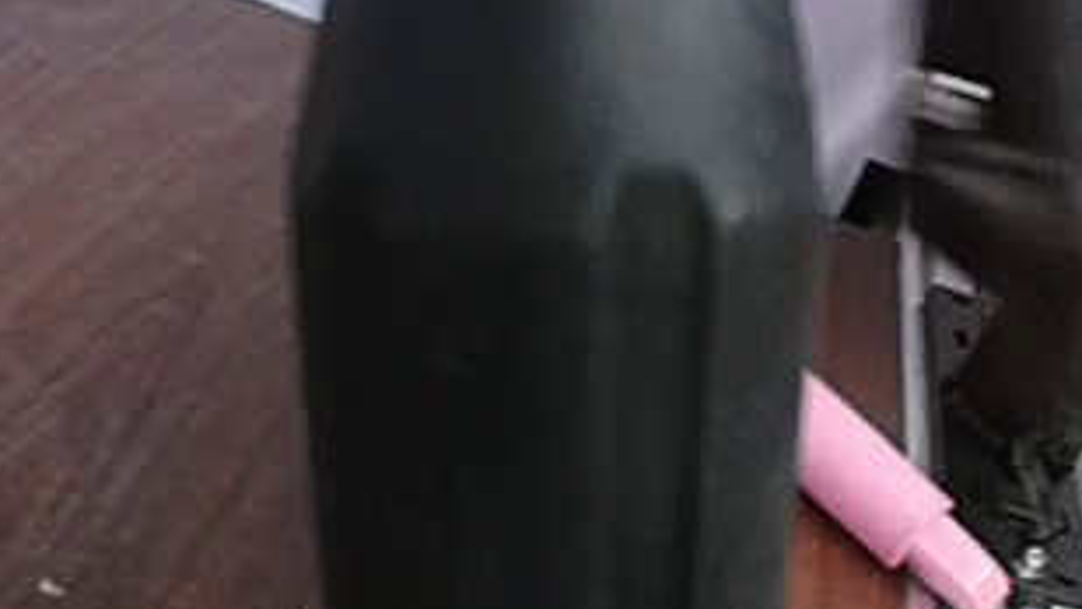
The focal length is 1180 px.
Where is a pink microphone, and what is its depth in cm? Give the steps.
Pixel: (859, 474)
Endpoints: (859, 538), (919, 474)
Size in the image = √((919 − 859)² + (538 − 474)²) = 88 px
Physical size ≈ 3.0 cm
Depth = focal length × physical size ÷ size in the image = 1180 × 3.0 ÷ 88 = 40.2 cm
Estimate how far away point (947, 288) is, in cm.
56.7
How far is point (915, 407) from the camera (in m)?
0.48
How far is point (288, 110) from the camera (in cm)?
54.4
